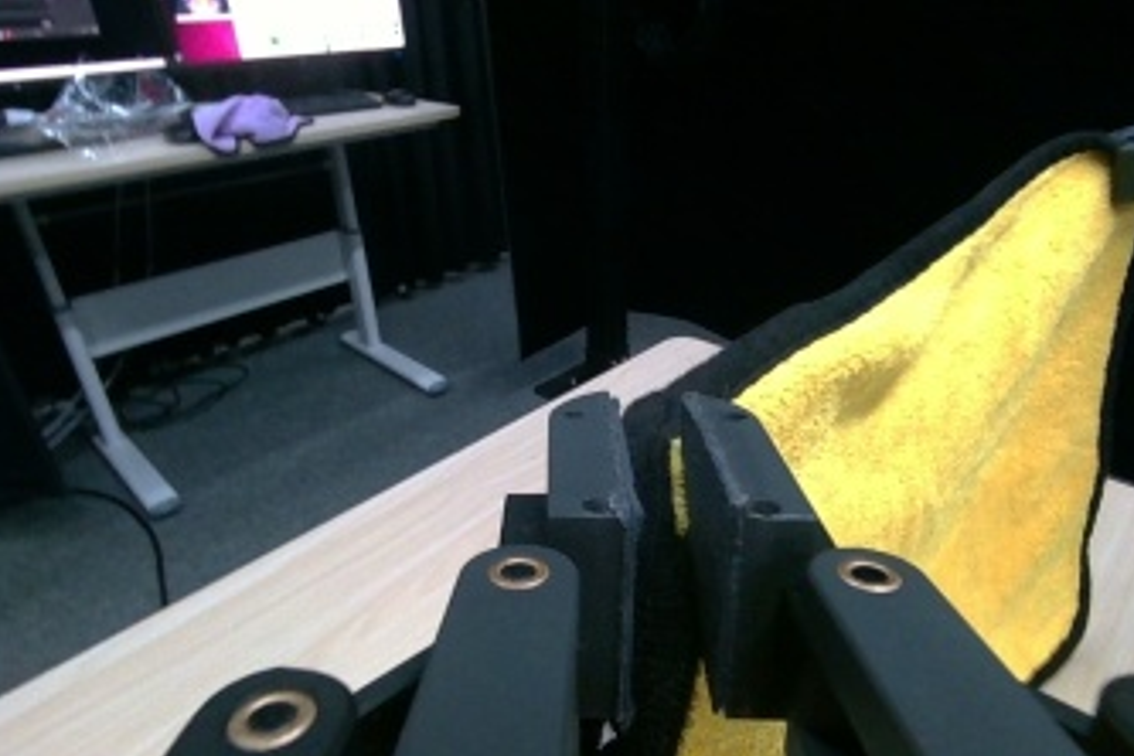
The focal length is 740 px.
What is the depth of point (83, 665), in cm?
43.9
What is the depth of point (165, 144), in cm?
167.3
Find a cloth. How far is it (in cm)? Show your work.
Pixel: (240, 120)
Edge pixels: (194, 132), (291, 112)
Size in pixels = √((291 - 194)² + (132 - 112)²) = 99 px
Physical size ≈ 22.6 cm
Depth = focal length × physical size / size in pixels = 740 × 22.6 / 99 = 168.9 cm
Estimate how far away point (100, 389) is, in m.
1.845
